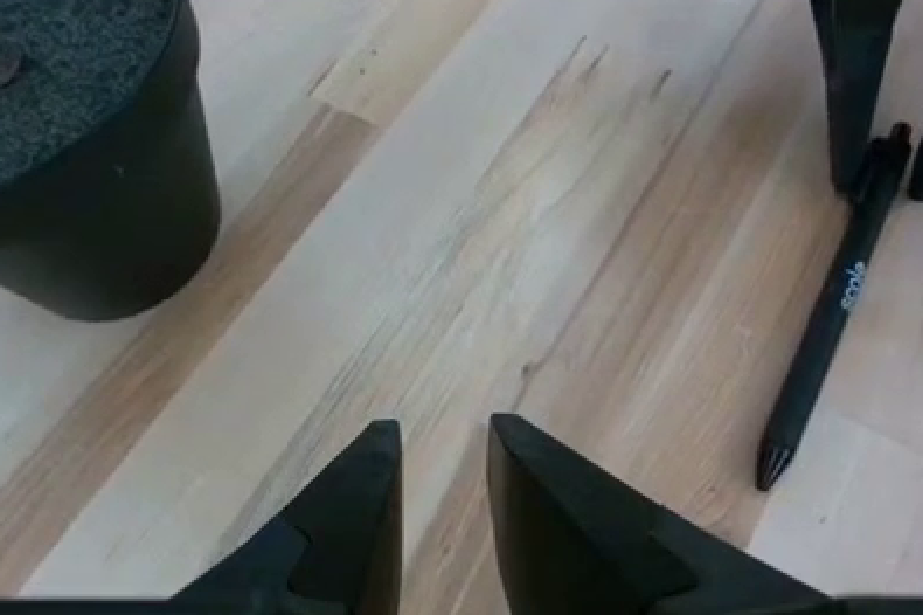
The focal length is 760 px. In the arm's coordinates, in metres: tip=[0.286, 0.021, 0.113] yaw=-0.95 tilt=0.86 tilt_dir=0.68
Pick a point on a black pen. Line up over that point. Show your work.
Black pen: pixel (889, 150)
Going straight down, the gripper lands at: (440, 597)
Error right in the picture ≈ 0.162 m
Error up in the picture ≈ 0.140 m
Picture right, in the arm's axes = (cos(yaw), sin(yaw)) = (cos(-0.95), sin(-0.95)) = (0.582, -0.813)
Picture up, in the arm's axes = (-sin(yaw), cos(yaw)) = (0.813, 0.582)
Move = error right × picture right + error up × picture up = 0.162 × (0.582, -0.813) + 0.140 × (0.813, 0.582) = (0.208, -0.050) m
Goal = tip + move = (0.286, 0.021) + (0.208, -0.050) = (0.494, -0.029) m
Distance to move = √(0.208² + (-0.050)²) = 0.214 m
Lined up already (within 0.02 m)? 0.214 ≥ 0.02, so no
